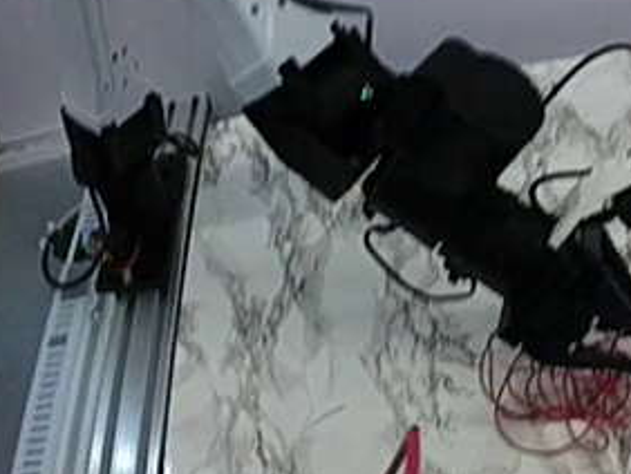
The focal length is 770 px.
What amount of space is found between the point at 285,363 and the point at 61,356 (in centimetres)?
20.5

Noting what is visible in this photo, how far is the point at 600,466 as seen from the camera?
0.449 m

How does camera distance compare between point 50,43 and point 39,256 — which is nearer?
point 39,256

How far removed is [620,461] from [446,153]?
0.231 metres

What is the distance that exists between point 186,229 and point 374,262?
0.637ft

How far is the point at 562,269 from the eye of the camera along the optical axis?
0.406 metres

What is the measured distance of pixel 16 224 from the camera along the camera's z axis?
79.9 centimetres

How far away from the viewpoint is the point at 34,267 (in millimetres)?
736

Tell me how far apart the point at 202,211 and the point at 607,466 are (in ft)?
1.465

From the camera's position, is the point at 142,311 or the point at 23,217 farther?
the point at 23,217

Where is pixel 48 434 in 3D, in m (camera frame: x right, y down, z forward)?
(-0.212, 0.155, 0.572)

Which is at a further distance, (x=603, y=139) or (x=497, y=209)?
(x=603, y=139)

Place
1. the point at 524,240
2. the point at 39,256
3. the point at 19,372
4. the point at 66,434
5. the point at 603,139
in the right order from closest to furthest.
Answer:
the point at 524,240, the point at 66,434, the point at 19,372, the point at 603,139, the point at 39,256

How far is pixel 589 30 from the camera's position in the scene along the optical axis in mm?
857

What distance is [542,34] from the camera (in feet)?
2.824

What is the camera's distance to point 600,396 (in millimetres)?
488

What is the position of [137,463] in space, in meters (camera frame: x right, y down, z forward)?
(-0.131, 0.164, 0.537)

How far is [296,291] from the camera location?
63.0cm

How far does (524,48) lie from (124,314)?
551 millimetres

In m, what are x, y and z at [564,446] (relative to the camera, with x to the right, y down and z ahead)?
(0.159, 0.136, 0.467)

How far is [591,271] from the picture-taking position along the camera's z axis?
1.358 feet

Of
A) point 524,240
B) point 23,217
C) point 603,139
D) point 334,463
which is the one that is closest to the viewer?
point 524,240

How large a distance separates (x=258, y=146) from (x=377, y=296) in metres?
0.262
